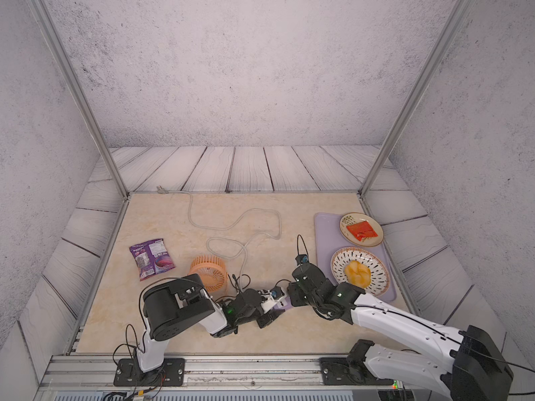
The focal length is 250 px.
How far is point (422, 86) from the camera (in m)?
0.861
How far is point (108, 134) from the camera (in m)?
1.030
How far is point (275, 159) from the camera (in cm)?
112.2
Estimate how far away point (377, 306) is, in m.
0.534
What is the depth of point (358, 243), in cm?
102.7
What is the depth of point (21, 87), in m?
0.659
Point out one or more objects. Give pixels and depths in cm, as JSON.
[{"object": "grey power strip cord", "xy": [219, 245], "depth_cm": 104.5}, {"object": "red food piece", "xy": [361, 230], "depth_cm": 105.9}, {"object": "plate with red food", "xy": [361, 230], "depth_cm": 105.9}, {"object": "purple snack bag", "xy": [152, 257], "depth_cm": 97.4}]
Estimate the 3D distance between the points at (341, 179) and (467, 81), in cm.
56.3
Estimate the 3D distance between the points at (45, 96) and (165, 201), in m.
0.599
